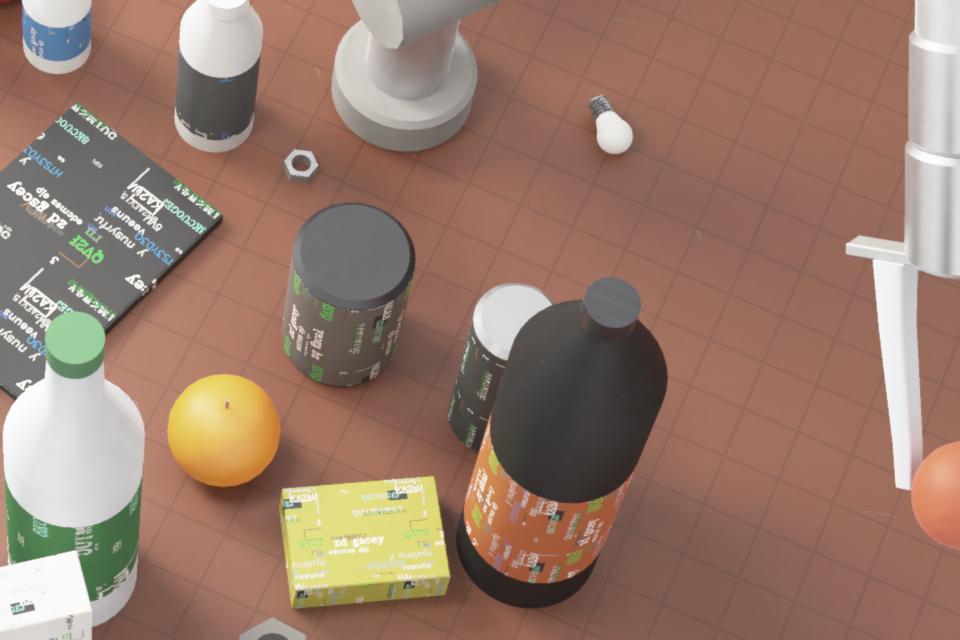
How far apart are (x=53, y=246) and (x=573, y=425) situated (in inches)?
17.01

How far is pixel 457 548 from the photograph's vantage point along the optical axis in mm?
1736

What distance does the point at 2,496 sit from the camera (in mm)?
1715

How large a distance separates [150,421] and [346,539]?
0.15m

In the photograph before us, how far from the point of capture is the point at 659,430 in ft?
5.89

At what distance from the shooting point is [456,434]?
69.53 inches

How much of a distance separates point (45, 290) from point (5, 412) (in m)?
0.08

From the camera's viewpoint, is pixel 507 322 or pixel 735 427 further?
pixel 735 427

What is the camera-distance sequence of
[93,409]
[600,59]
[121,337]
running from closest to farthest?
[93,409] → [121,337] → [600,59]

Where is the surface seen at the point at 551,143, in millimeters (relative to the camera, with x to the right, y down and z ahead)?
(48, -117, 1885)

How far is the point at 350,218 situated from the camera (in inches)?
67.34

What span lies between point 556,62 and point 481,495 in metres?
0.39

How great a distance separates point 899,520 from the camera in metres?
1.79

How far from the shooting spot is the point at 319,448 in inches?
69.20

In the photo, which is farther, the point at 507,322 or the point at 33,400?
the point at 507,322

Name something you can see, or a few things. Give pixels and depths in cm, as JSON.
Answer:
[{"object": "nut", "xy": [304, 159], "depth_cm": 184.8}, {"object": "box", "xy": [363, 542], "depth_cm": 169.9}]

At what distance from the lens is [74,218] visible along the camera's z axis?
5.906 feet

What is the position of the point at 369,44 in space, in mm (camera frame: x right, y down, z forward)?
(-71, -178, 1832)
